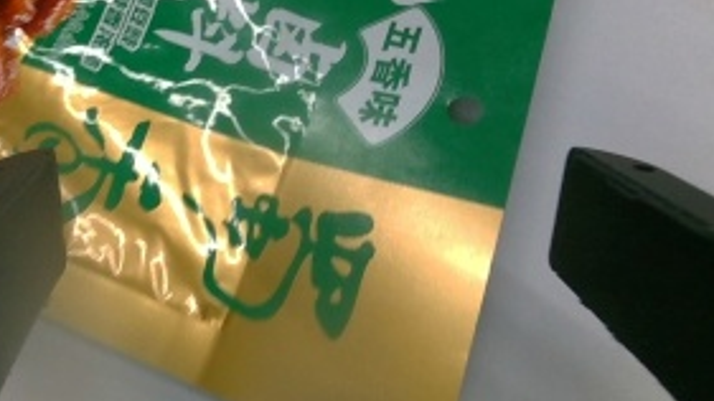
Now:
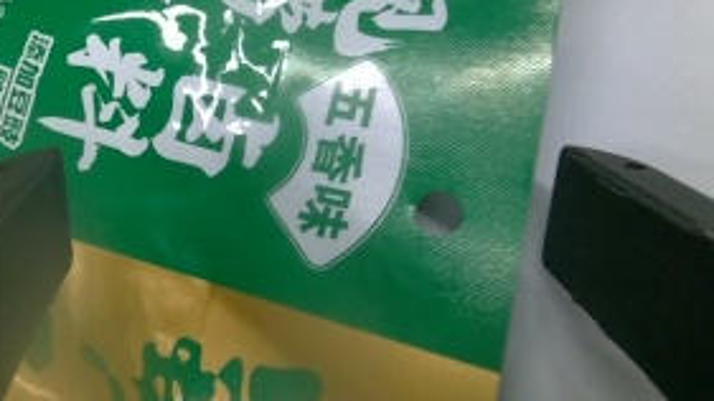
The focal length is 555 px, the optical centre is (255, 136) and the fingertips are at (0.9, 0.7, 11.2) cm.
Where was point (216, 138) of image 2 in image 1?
[296, 55]
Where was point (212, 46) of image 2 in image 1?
out of view
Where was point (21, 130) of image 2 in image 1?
[140, 38]
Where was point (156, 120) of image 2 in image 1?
[250, 39]
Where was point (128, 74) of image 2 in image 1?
[230, 4]
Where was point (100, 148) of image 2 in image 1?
[204, 56]
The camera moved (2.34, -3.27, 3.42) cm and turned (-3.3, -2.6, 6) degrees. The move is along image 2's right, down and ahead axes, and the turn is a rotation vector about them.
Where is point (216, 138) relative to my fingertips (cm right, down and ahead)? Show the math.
In image 1: (296, 55)
Lens distortion: small
Corrected for the turn = (296, 55) rotated by (3.3, 2.6, -6) degrees = (311, 16)
Shift in y = 16 - 138 = -122 px
Pixels from centre = 16 - 136 = -120 px
Depth = (focal length * move down - pixels from centre * move ahead) / shift = (555 * (-3.27) - (-120) * 3.42) / (-122) = (-1814.85 - (-410.4)) / (-122) = -1404.45 / (-122) = 11.5 cm
Right of the camera = (x - centre x) * depth / focal length = (216 - 255) * 11.5 / 555 = -0.8 cm
Down from the camera = (y - centre y) * depth / focal length = (138 - 136) * 11.5 / 555 = 0.0 cm
From the fingertips = (right, down, depth) - fingertips = (-0.8, 0.0, 11.5) - (0.9, 0.7, 11.2) = (-1.7, -0.7, 0.3) cm
Would closing now pinch that exact spot? yes
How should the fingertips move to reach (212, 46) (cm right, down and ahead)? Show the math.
In image 1: out of view, so can't triangulate
Estimated depth ≈ 11.9 cm
Right of the camera = (x - centre x) * depth / focal length = (212 - 255) * 11.9 / 555 = -0.9 cm
Down from the camera = (y - centre y) * depth / focal length = (46 - 136) * 11.9 / 555 = -1.9 cm
From the fingertips = (right, down, depth) - fingertips = (-0.9, -1.9, 11.9) - (0.9, 0.7, 11.2) = (-1.8, -2.6, 0.7) cm
Would closing now pinch that exact spot? no
